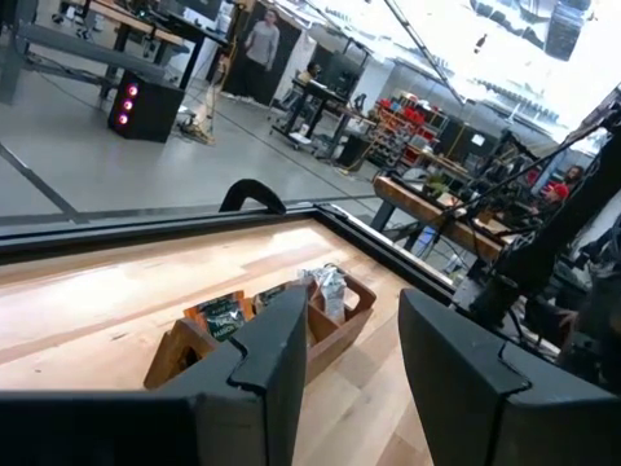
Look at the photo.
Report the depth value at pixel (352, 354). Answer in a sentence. Relative to the camera, pixel (352, 354) sits at a depth of 19.3 in.
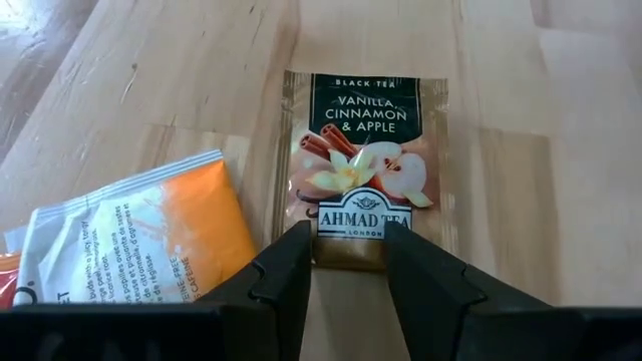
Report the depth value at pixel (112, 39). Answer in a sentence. Relative to the camera, pixel (112, 39) sits at a depth of 5.8 in.
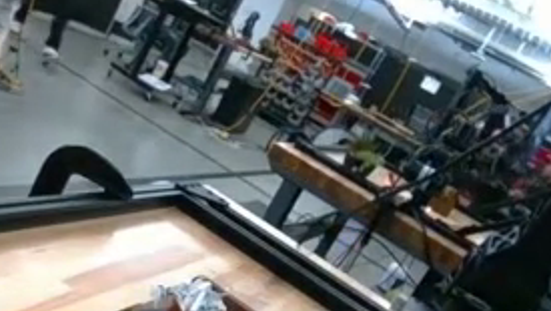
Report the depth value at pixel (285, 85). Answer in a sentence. Relative to the camera, pixel (285, 85) sits at a depth of 180.9 in.
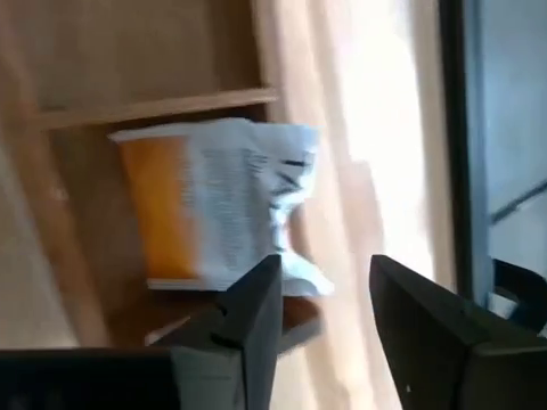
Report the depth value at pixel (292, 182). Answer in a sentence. Relative to the camera, pixel (292, 182) sits at a depth of 4.6 in.
